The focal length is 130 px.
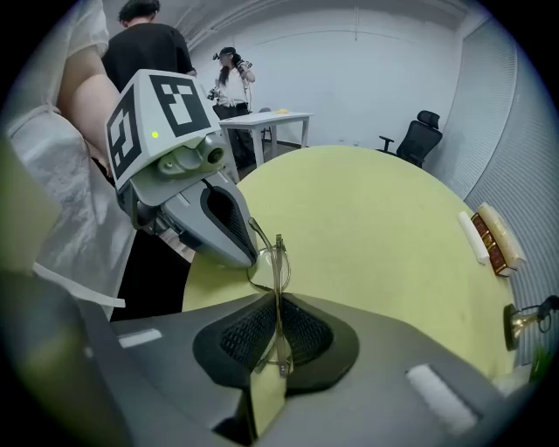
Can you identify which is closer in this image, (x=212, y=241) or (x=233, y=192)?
(x=212, y=241)

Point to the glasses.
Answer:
(273, 262)

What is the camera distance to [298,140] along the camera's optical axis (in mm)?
2435

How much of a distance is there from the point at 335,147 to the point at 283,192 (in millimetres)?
389

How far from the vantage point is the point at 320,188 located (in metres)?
0.272

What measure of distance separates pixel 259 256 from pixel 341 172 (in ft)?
1.017

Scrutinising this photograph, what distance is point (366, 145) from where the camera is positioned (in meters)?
1.736

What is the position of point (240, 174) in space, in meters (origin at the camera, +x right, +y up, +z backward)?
(-0.575, 0.770, -1.862)

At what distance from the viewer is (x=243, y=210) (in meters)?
0.155

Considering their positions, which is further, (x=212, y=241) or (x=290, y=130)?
(x=290, y=130)

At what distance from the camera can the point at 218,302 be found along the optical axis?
0.430 feet

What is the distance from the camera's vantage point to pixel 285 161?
14.64 inches

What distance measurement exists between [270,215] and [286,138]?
299.9 centimetres

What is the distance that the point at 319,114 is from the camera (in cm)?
184.2

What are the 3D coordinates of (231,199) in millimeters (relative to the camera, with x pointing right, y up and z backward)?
(-54, 29, -143)

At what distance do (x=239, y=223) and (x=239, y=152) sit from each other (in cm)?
207.5

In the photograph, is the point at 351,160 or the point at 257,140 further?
the point at 257,140

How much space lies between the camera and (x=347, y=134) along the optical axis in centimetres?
181.6
